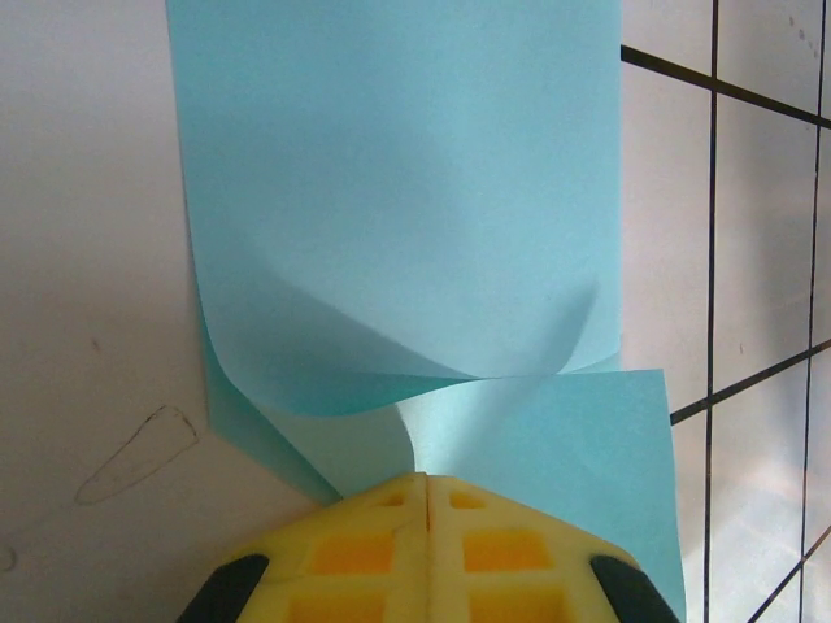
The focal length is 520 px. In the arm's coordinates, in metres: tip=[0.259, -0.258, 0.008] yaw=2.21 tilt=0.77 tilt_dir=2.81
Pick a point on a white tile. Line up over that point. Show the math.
White tile: at (766, 148)
Going straight down, the gripper lands at: (414, 498)
Offset right in the image ~ 0.159 m
Offset up in the image ~ 0.088 m
Image right, in the arm's axes = (cos(yaw), sin(yaw)) = (cos(2.21), sin(2.21)) = (-0.597, 0.803)
Image up, in the arm's axes = (-sin(yaw), cos(yaw)) = (-0.803, -0.597)
Move = offset right * image right + offset up * image up = 0.159 * (-0.597, 0.803) + 0.088 * (-0.803, -0.597) = (-0.166, 0.075) m
Target = tip + move = (0.259, -0.258) + (-0.166, 0.075) = (0.093, -0.183) m
Distance to move = sqrt((-0.166)**2 + 0.075**2) = 0.182 m
Lined up already (within 0.02 m)? 0.182 >= 0.02, so no
